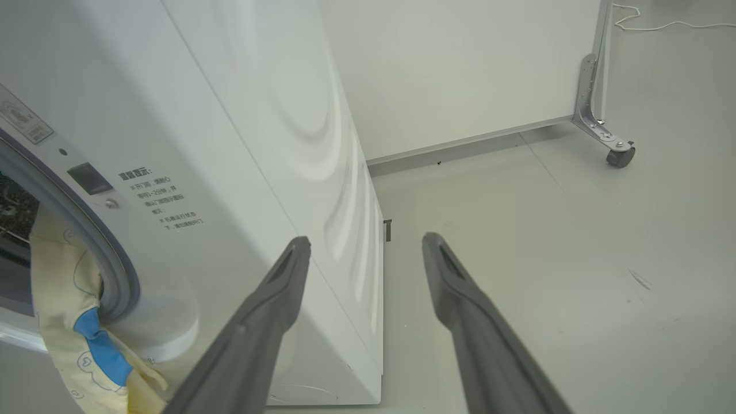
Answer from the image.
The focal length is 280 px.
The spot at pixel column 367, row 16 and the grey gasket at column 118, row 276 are six hundred sixty-one millimetres apart.
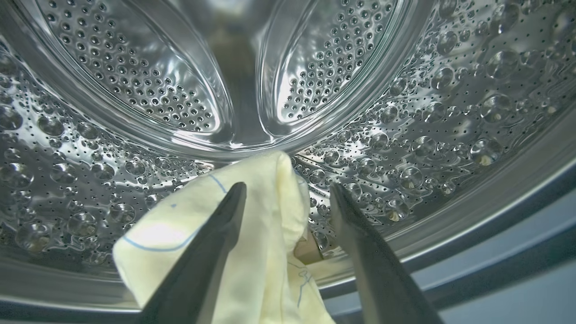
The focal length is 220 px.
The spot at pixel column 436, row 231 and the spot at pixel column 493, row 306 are forty-seven millimetres apart.
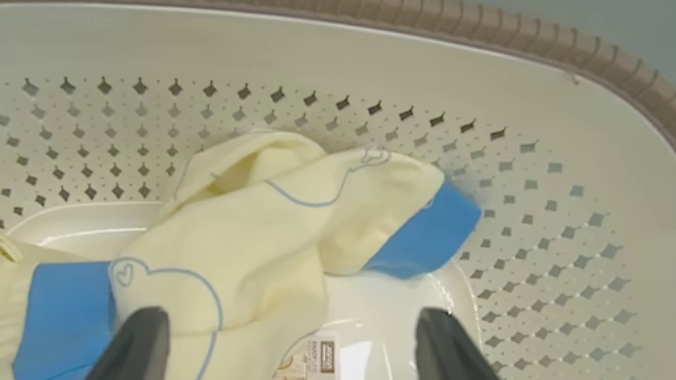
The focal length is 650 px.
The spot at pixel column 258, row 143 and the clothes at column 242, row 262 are fifty-two millimetres apart.
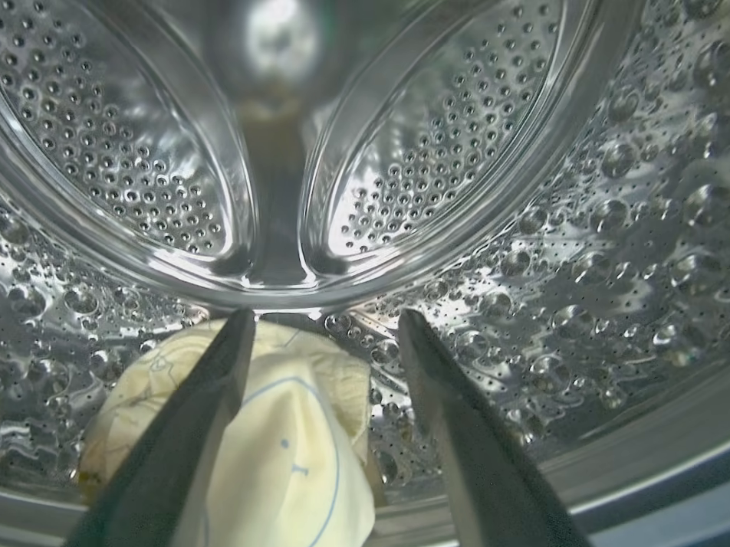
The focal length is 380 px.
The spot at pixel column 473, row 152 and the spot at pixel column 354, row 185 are one hundred twenty-two millimetres apart.
